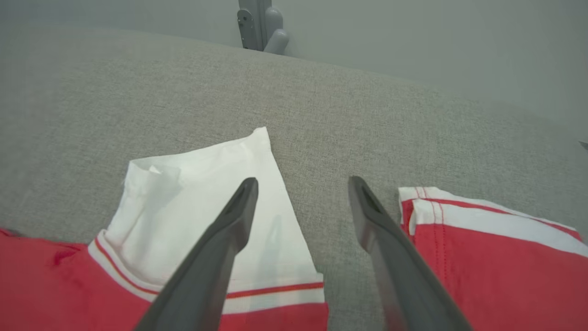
- distant one of the grey fixture at pixel 262,25, the white sleeve at pixel 207,202: the grey fixture
- distant one of pixel 253,36, pixel 144,71: pixel 253,36
- distant one of pixel 223,38, pixel 243,96: pixel 223,38
- distant one of pixel 97,287, pixel 426,45: pixel 426,45
